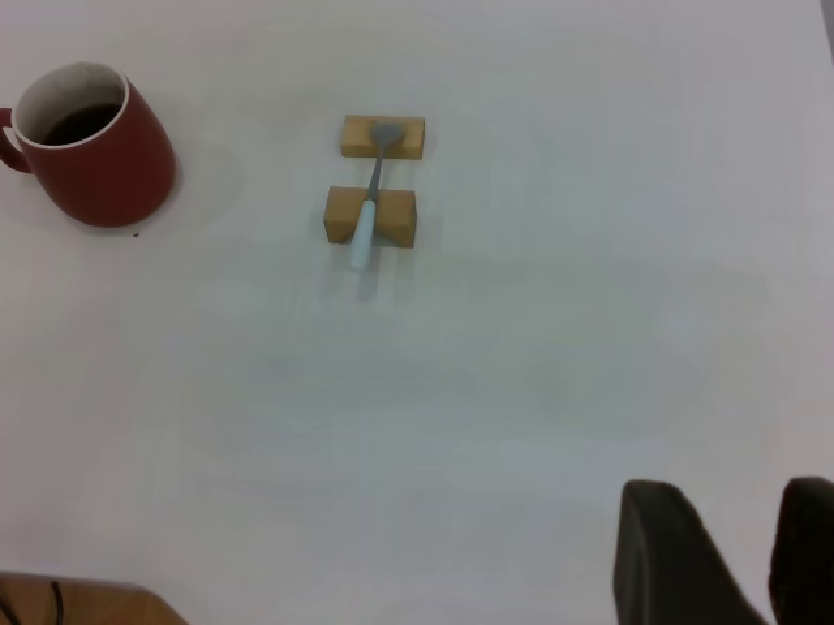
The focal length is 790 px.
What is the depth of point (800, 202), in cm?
58.0
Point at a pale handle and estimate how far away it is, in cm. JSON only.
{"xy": [360, 246], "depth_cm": 51.2}
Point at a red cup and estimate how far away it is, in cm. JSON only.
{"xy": [108, 179], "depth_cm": 54.5}
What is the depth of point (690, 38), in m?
0.665
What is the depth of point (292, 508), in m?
0.482
